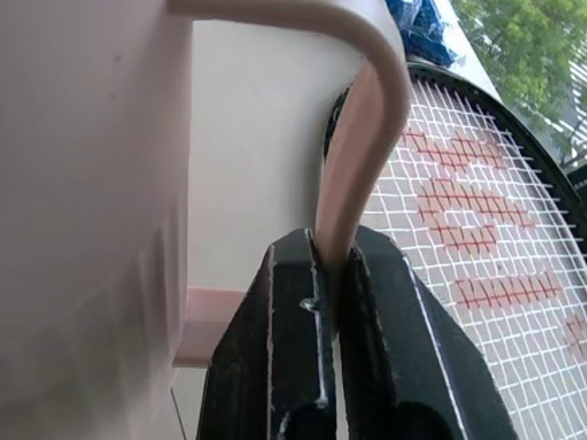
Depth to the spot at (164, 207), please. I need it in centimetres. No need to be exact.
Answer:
~8 centimetres
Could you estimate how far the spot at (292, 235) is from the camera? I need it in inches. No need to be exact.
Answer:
~3 inches
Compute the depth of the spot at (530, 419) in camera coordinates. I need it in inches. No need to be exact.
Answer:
~10 inches
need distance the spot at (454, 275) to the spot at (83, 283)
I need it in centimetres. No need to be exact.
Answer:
~23 centimetres
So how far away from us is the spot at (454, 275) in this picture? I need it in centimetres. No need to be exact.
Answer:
~28 centimetres
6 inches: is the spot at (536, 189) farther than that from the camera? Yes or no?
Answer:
yes
